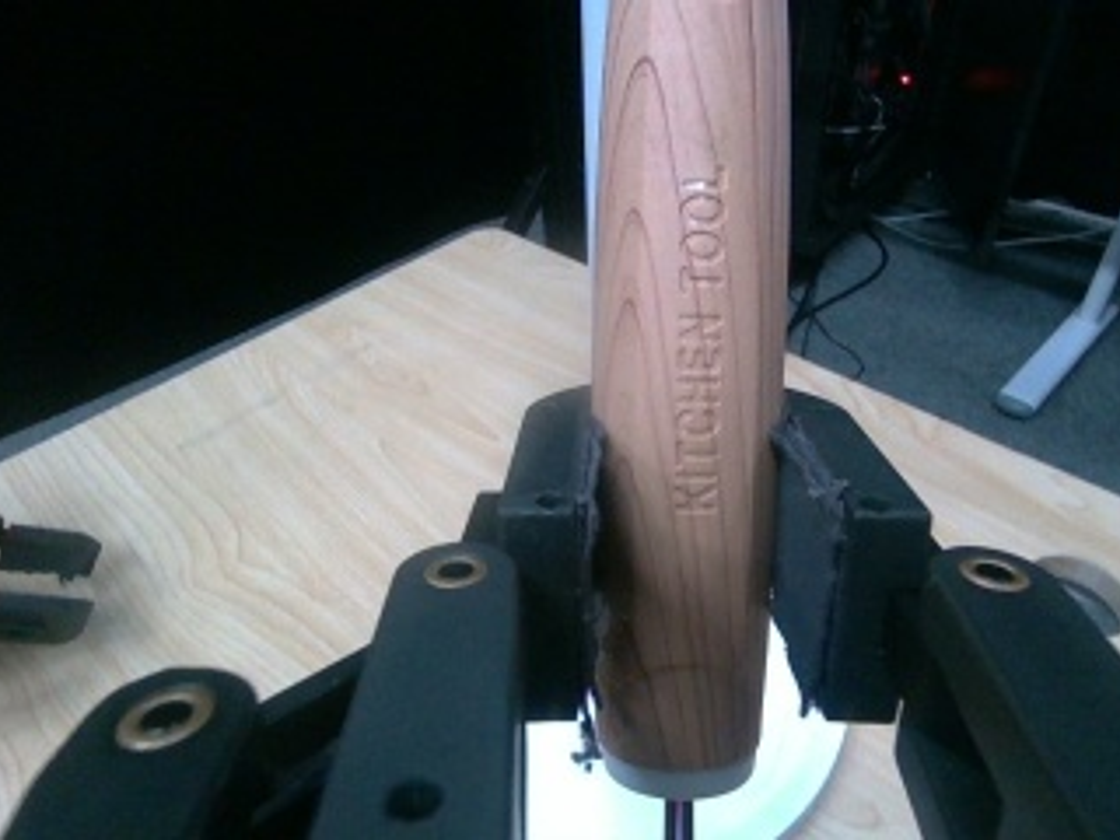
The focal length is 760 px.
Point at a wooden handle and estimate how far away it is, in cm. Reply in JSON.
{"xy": [694, 120], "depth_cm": 8.4}
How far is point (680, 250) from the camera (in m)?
0.09
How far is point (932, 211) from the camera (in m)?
1.82
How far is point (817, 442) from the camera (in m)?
0.09
